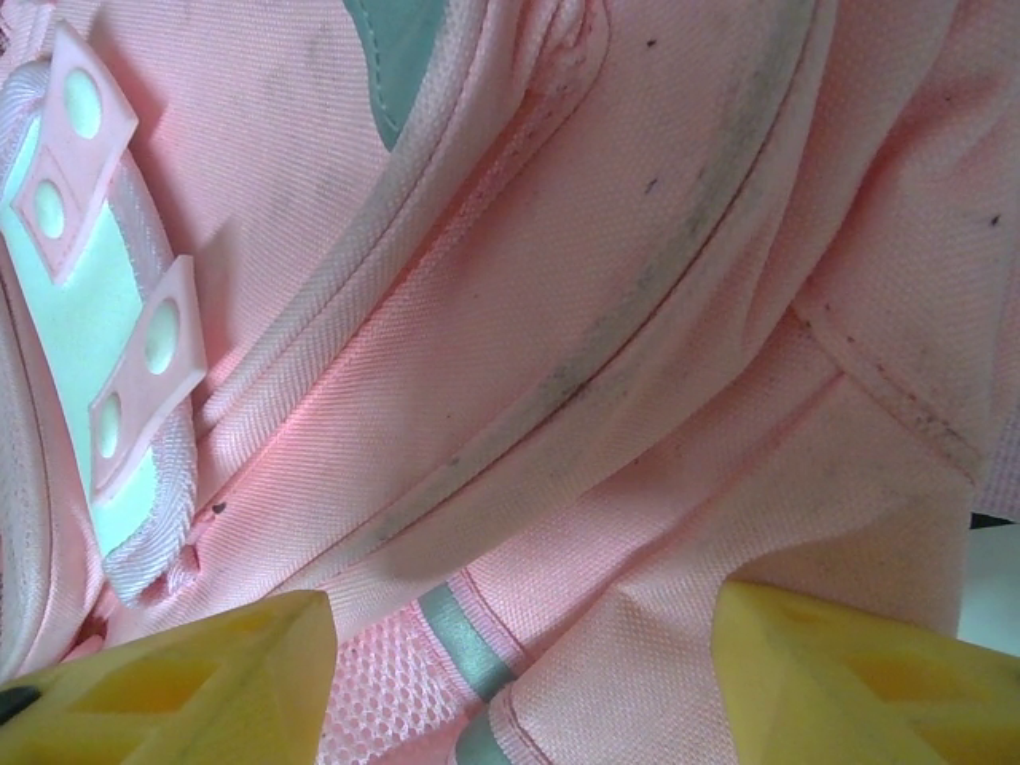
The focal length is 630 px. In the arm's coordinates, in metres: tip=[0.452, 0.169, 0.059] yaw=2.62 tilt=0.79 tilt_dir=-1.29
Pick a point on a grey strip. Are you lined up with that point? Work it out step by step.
Grey strip: pixel (483, 670)
Where the gripper would land, going straight down: (542, 613)
Error right in the picture ≈ -0.013 m
Error up in the picture ≈ -0.012 m
Picture right, in the arm's axes = (cos(yaw), sin(yaw)) = (cos(2.62), sin(2.62)) = (-0.867, 0.498)
Picture up, in the arm's axes = (-sin(yaw), cos(yaw)) = (-0.498, -0.867)
Move = error right * picture right + error up * picture up = -0.013 * (-0.867, 0.498) + (-0.012) * (-0.498, -0.867) = (0.017, 0.004) m
New position = tip + move = (0.452, 0.169) + (0.017, 0.004) = (0.469, 0.173) m
Length of the move = sqrt(0.017^2 + 0.004^2) = 0.017 m
Lined up (within 0.02 m)? 0.017 < 0.02, so yes
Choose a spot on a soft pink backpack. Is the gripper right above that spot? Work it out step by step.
Soft pink backpack: pixel (579, 311)
Where the gripper would land, going straight down: (542, 613)
Error right in the picture ≈ 0.016 m
Error up in the picture ≈ 0.043 m
Picture right, in the arm's axes = (cos(yaw), sin(yaw)) = (cos(2.62), sin(2.62)) = (-0.867, 0.498)
Picture up, in the arm's axes = (-sin(yaw), cos(yaw)) = (-0.498, -0.867)
Move = error right * picture right + error up * picture up = 0.016 * (-0.867, 0.498) + 0.043 * (-0.498, -0.867) = (-0.035, -0.029) m
New position = tip + move = (0.452, 0.169) + (-0.035, -0.029) = (0.417, 0.140) m
Length of the move = sqrt((-0.035)^2 + (-0.029)^2) = 0.045 m
Lined up (within 0.02 m)? 0.045 >= 0.02, so no
